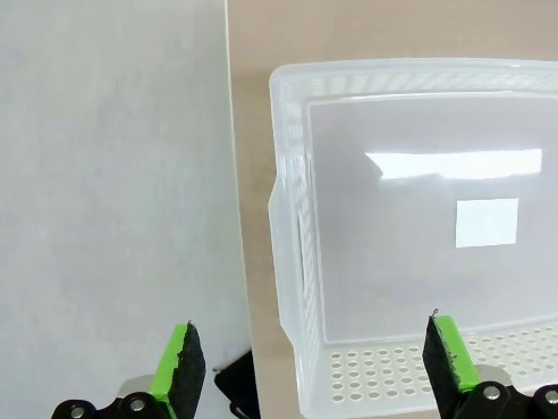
Input: So how far away from us is the basket seen at column 293, row 227 in this picture in cm?
Output: Approximately 22.2 cm.
Input: How far off is the point at column 159, row 329 from whoever took this picture in cm?
Output: Looks like 133.7 cm.
Input: Please tell me the depth of the point at column 487, row 288 as seen from the camera. Measure in cm.
Output: Estimated at 28.8 cm.
Input: Which of these two is further from the camera: the point at column 496, row 167, the point at column 159, row 117?
Output: The point at column 159, row 117 is the farther one.
Input: What distance separates the point at column 318, row 360 from the camera in cm?
Output: Close to 28.9 cm.
